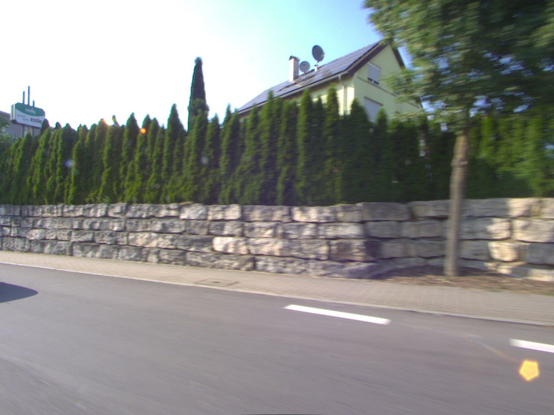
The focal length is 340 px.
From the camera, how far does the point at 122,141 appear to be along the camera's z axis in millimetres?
12939

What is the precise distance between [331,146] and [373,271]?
11.3 feet

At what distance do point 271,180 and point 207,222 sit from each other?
7.60 ft

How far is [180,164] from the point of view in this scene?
11412mm

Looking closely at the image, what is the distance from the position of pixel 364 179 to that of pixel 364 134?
1190 mm

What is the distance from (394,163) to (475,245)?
283cm

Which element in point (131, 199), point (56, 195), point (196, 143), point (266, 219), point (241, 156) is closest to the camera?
point (266, 219)

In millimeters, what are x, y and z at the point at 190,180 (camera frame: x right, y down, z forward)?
(-2794, -846, 10997)

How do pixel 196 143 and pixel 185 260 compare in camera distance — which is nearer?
pixel 185 260

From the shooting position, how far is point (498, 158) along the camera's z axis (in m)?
8.62

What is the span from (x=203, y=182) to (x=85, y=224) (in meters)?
5.29

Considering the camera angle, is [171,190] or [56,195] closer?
[171,190]

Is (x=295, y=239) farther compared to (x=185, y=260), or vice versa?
(x=185, y=260)

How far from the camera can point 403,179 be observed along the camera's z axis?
9481 millimetres

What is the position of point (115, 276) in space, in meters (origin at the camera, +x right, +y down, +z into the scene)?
(-3.96, 1.62, 8.32)

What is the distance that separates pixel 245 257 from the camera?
915 cm

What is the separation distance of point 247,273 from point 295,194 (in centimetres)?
247

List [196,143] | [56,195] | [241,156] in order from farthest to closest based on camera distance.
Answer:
[56,195] > [196,143] > [241,156]

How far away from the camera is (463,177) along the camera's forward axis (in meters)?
7.42

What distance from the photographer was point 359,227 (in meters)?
8.14

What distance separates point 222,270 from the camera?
915cm

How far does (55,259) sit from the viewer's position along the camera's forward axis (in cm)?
1135

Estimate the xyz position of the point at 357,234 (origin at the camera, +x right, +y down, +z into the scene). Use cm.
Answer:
(193, 63, 810)
